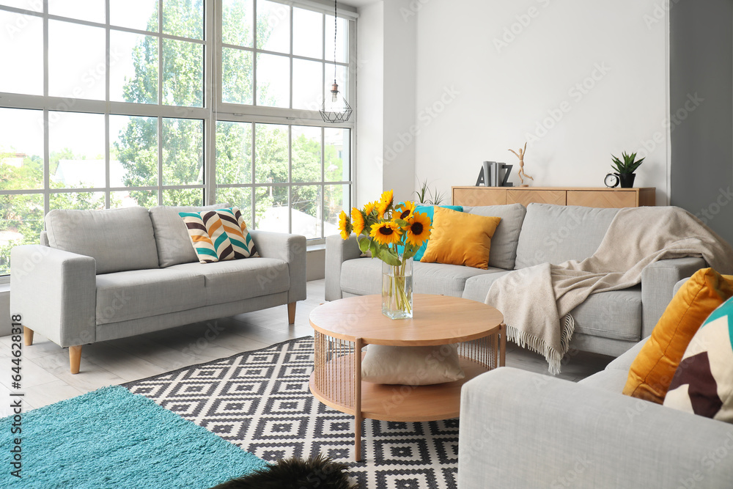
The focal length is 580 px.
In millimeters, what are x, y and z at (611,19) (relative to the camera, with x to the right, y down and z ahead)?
(1945, -1785, 4629)

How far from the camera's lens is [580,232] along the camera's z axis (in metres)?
3.40

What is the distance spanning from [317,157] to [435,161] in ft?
3.92

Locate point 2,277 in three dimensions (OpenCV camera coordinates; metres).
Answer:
(-2.29, 0.21, 3.67)

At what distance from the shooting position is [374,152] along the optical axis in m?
5.85

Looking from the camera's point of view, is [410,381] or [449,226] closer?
[410,381]

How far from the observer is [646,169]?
14.9 ft

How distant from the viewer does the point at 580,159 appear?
4875mm

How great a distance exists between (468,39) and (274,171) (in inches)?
88.4

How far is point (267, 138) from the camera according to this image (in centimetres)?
520

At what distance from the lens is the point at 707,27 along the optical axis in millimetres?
4441

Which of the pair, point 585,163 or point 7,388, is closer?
point 7,388

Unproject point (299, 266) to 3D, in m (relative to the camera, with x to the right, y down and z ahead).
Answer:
(-0.45, 0.15, 3.88)

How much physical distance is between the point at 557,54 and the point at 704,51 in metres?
1.09

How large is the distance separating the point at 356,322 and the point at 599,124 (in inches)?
134

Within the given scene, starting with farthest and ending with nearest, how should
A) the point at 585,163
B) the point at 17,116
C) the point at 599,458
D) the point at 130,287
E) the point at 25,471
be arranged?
the point at 585,163
the point at 17,116
the point at 130,287
the point at 25,471
the point at 599,458

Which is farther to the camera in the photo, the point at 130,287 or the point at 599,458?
the point at 130,287

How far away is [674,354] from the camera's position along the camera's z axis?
1.27m

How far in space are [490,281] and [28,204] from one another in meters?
2.92

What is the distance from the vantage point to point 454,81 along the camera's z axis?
5695mm

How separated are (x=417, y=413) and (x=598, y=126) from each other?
11.7 feet

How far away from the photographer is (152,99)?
4285 mm

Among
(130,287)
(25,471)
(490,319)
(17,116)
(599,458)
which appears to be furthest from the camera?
(17,116)
